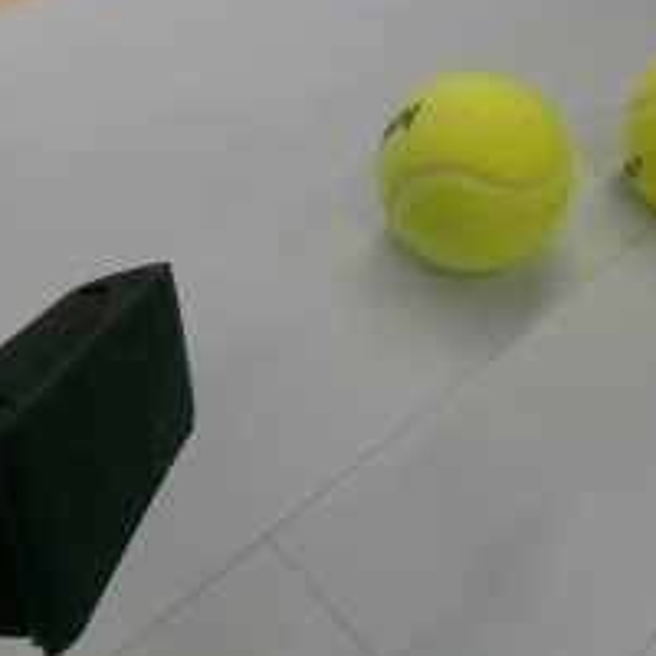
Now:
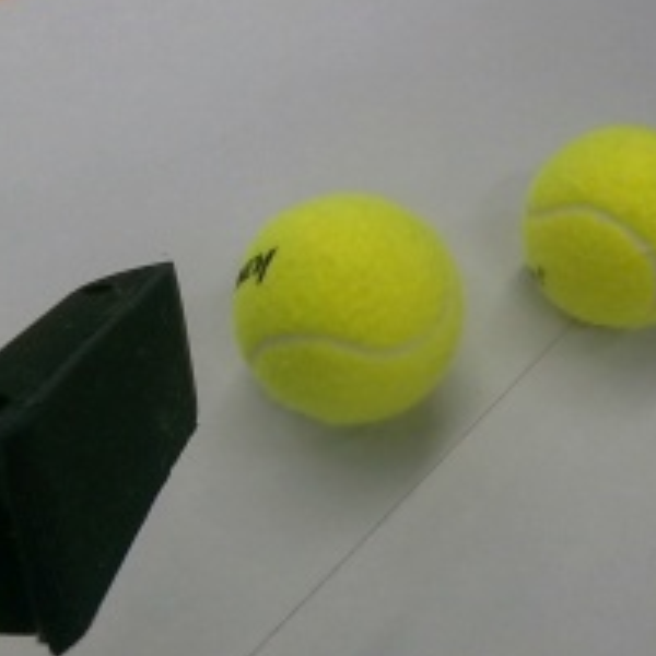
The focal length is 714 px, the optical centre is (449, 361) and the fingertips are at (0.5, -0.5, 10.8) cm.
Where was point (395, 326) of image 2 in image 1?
[520, 165]
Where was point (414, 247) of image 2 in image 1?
[538, 107]
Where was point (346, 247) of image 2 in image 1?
[482, 98]
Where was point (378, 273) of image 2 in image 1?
[509, 121]
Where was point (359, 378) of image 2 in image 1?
[488, 209]
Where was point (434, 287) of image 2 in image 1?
[553, 140]
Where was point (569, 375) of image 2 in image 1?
[655, 260]
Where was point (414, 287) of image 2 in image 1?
[537, 136]
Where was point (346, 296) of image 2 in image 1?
[482, 136]
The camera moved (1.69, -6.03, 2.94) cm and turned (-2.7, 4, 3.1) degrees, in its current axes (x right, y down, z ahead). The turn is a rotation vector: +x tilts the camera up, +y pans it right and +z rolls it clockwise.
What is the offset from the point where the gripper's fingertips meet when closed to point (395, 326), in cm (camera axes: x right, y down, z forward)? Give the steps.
Same point in image 1: (520, 165)
Lens distortion: small
With the camera's turn undone = (520, 165) rotated by (2.7, -4, -3.1) degrees = (459, 127)
Disparity in y = 127 - 326 = -199 px
Pixels from centre = 127 - 361 = -234 px
Depth = (focal length × move down - pixels from centre × move ahead) / disparity = (714 × (-6.03) - (-234) × 2.94) / (-199) = (-4305.42 - (-687.96)) / (-199) = -3617.46 / (-199) = 18.2 cm
Right of the camera = (x - centre x) × depth / focal length = (395 - 449) × 18.2 / 714 = -1.4 cm
Down from the camera = (y - centre y) × depth / focal length = (326 - 361) × 18.2 / 714 = -0.9 cm
From the fingertips = (right, down, depth) - fingertips = (-1.4, -0.9, 18.2) - (0.5, -0.5, 10.8) = (-1.9, -0.4, 7.4) cm
Is that point where the fingertips would close? no
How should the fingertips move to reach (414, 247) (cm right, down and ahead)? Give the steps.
Same point in image 1: (538, 107)
Lens distortion: small
With the camera's turn undone = (538, 107) rotated by (2.7, -4, -3.1) degrees = (474, 67)
Disparity in y = 67 - 247 = -180 px
Pixels from centre = 67 - 361 = -294 px
Depth = (focal length × move down - pixels from centre × move ahead) / disparity = (714 × (-6.03) - (-294) × 2.94) / (-180) = (-4305.42 - (-864.36)) / (-180) = -3441.06 / (-180) = 19.1 cm
Right of the camera = (x - centre x) × depth / focal length = (414 - 449) × 19.1 / 714 = -0.9 cm
Down from the camera = (y - centre y) × depth / focal length = (247 - 361) × 19.1 / 714 = -3.0 cm
From the fingertips = (right, down, depth) - fingertips = (-0.9, -3.0, 19.1) - (0.5, -0.5, 10.8) = (-1.4, -2.5, 8.3) cm
Is that point where the fingertips would close? no
